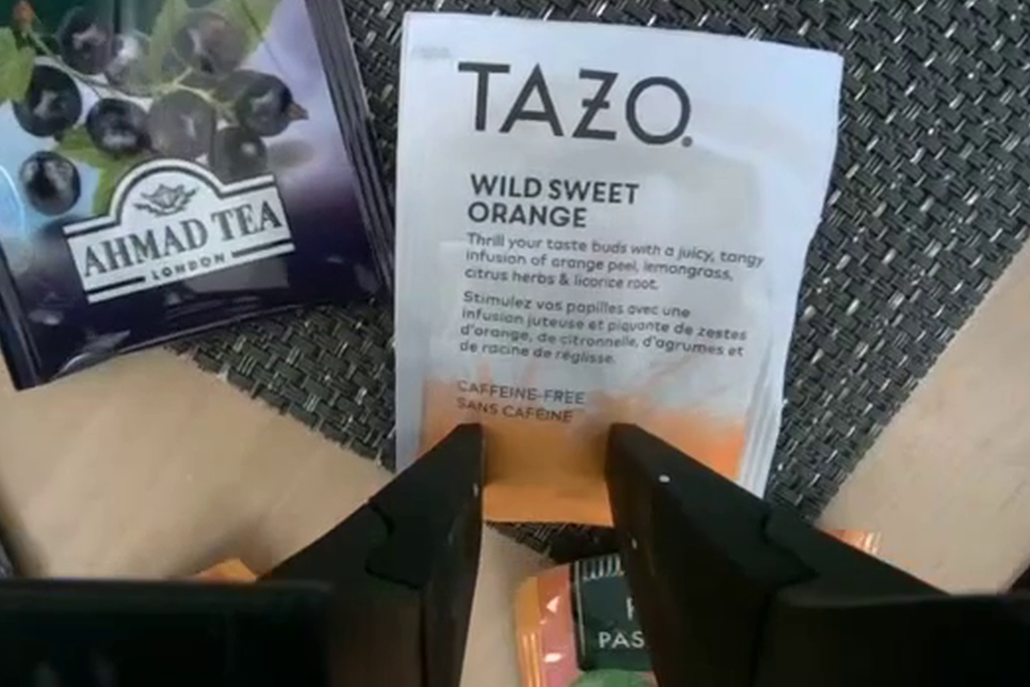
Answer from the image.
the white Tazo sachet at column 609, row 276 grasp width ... 2.7 inches.
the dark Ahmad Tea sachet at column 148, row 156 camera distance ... 3.9 inches.
